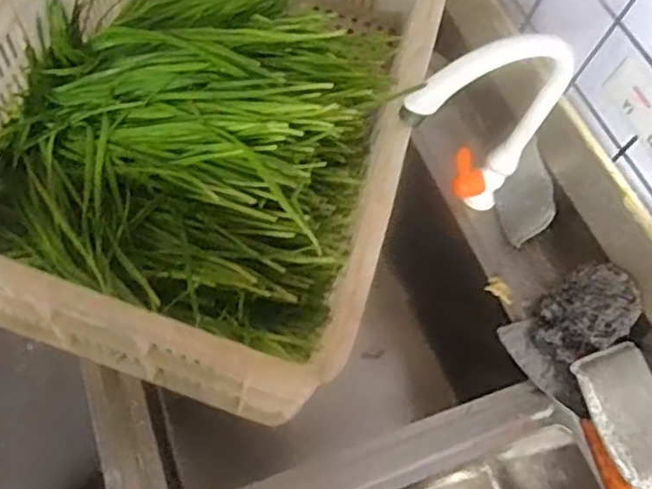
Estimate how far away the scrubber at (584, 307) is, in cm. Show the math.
Opposite edges: (530, 339), (637, 286)
Actual size ≈ 12.5 cm
Size in pixels = √((637 - 530)² + (339 - 286)²) = 119 px
Focal length ≈ 650 px
Distance from the camera = focal length × actual size / size in pixels = 650 × 12.5 / 119 = 68.3 cm
